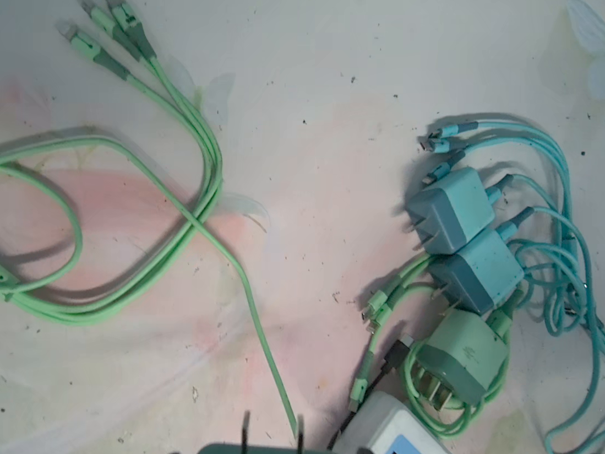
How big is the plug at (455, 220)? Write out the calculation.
Physical span ≈ 4.3 cm
Edge pixels: (436, 182), (466, 242)
Apparent span = √((466 − 436)² + (242 − 182)²) = 67 px
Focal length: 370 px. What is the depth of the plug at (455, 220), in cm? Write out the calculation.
Distance from the camera = focal length × physical span / apparent span = 370 × 4.3 / 67 = 23.7 cm
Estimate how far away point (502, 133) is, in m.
0.289
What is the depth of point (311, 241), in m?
0.247
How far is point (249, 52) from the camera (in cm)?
23.3
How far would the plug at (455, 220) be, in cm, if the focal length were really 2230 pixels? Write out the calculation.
Distance from the camera = focal length × physical span / apparent span = 2230 × 4.3 / 67 = 143.1 cm
